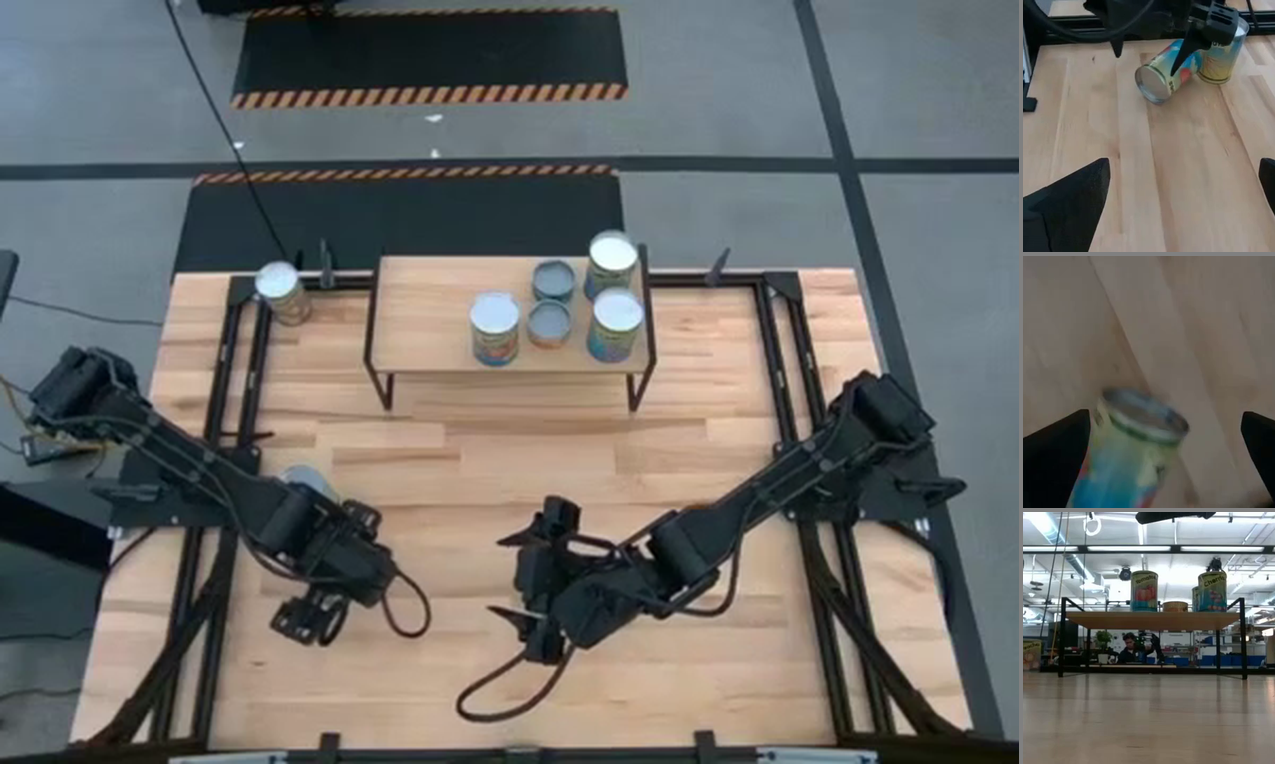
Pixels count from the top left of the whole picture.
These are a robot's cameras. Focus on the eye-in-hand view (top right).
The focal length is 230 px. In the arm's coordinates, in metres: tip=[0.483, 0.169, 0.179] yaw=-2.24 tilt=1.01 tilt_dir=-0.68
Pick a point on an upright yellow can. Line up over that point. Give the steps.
Upright yellow can: pixel (1220, 52)
Going straight down, the gripper lands at: (1171, 244)
Gap right in the image ≈ 0.076 m
Gap up in the image ≈ 0.267 m
Image right, in the arm's axes = (cos(yaw), sin(yaw)) = (cos(-2.24), sin(-2.24)) = (-0.620, -0.784)
Image up, in the arm's axes = (-sin(yaw), cos(yaw)) = (0.784, -0.620)
Move = gap right * image right + gap up * image up = 0.076 * (-0.620, -0.784) + 0.267 * (0.784, -0.620) = (0.162, -0.225) m
Goal = tip + move = (0.483, 0.169) + (0.162, -0.225) = (0.645, -0.056) m
Length of the move = sqrt(0.162^2 + (-0.225)^2) = 0.277 m
Lined up before moving (within 0.02 m)? 0.277 >= 0.02, so no
